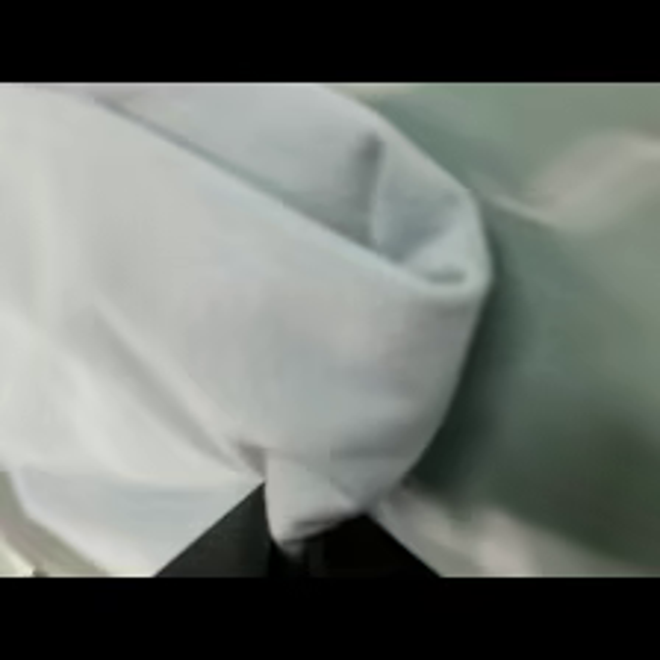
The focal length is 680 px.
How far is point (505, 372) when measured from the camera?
0.129 metres

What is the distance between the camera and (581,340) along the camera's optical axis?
113 millimetres

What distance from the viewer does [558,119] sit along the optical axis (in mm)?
100

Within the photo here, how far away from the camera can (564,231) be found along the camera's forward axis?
107 millimetres

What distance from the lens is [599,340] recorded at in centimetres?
11.0

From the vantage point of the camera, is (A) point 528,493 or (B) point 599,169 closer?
(B) point 599,169

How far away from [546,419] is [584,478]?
0.50 inches

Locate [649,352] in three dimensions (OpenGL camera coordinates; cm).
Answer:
(5.6, 0.2, -10.4)

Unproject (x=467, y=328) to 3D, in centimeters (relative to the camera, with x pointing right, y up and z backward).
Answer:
(3.4, 0.7, -12.9)

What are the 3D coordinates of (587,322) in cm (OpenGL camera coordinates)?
(4.9, 0.7, -11.0)

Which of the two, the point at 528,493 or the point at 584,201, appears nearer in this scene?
the point at 584,201

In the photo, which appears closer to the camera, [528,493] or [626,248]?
[626,248]

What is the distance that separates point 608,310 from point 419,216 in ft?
0.123

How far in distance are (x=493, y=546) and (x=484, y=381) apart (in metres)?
0.042

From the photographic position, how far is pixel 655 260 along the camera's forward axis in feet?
0.321

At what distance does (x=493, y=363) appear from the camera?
0.130 metres

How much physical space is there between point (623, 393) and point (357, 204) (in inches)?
2.34

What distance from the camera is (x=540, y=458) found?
0.431 ft

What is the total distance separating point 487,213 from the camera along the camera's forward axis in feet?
0.382

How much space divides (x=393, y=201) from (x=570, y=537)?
0.246 feet

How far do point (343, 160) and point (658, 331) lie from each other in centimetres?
6.4
